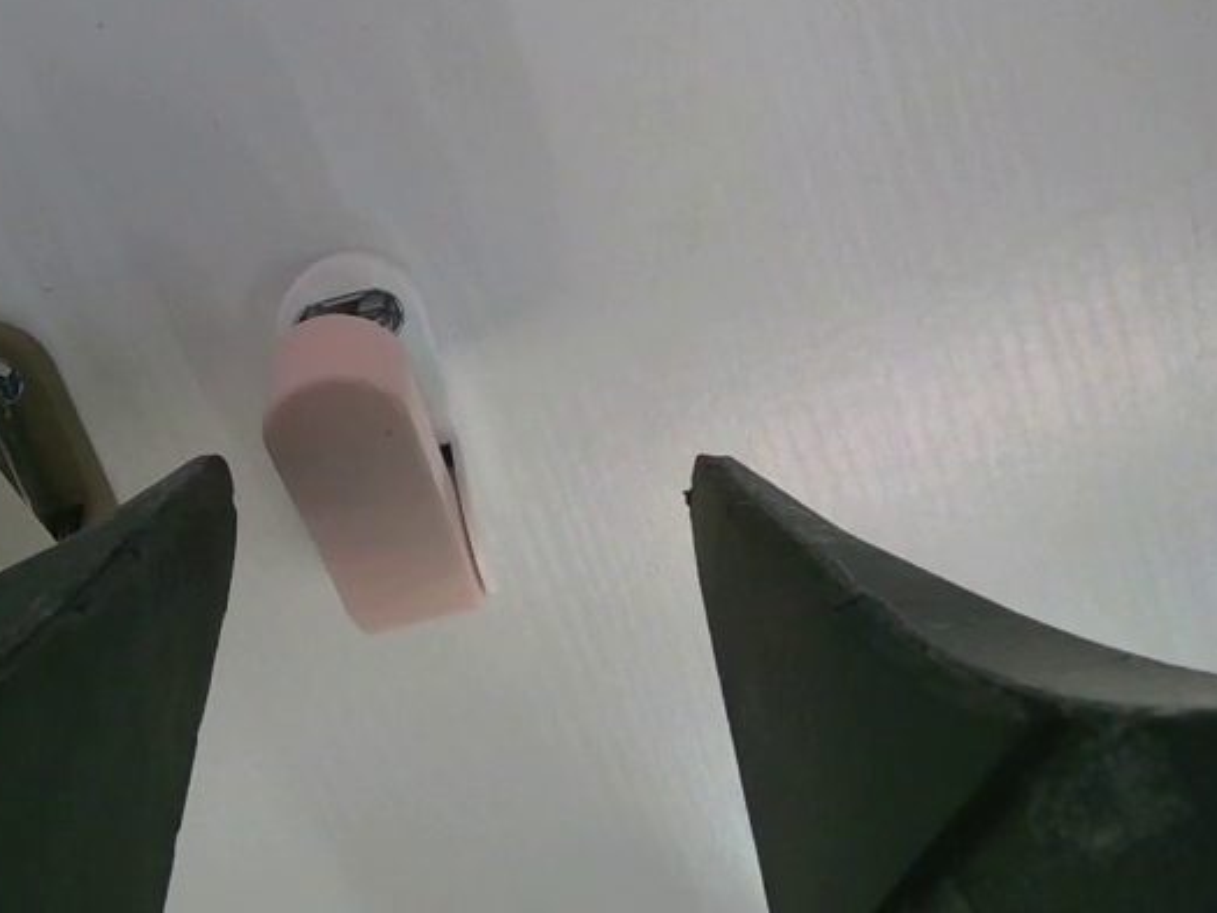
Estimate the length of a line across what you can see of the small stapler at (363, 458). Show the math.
Physical size ≈ 6.7 cm
Endpoints: (321, 262), (400, 625)
Size in the image = √((400 - 321)² + (625 - 262)²) = 371 px
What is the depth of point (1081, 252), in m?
0.19
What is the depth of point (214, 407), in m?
0.19
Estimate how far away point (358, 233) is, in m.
0.18
